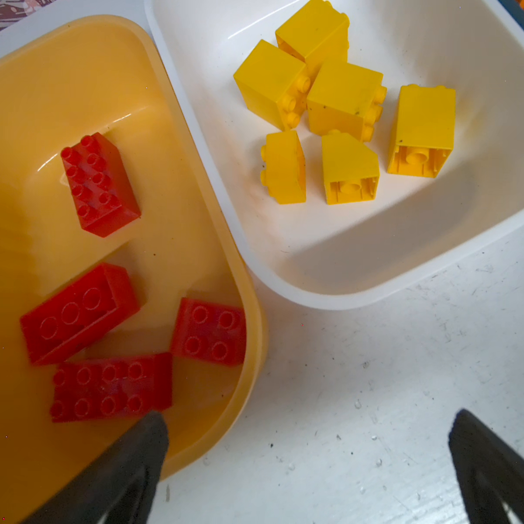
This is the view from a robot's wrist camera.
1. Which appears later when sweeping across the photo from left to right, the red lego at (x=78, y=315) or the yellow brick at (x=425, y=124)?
The yellow brick.
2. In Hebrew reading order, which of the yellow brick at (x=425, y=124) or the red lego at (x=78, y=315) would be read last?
The red lego.
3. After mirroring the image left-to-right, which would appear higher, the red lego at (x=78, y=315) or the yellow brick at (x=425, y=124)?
The yellow brick.
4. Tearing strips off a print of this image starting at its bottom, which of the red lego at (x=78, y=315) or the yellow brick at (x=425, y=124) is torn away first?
The red lego.
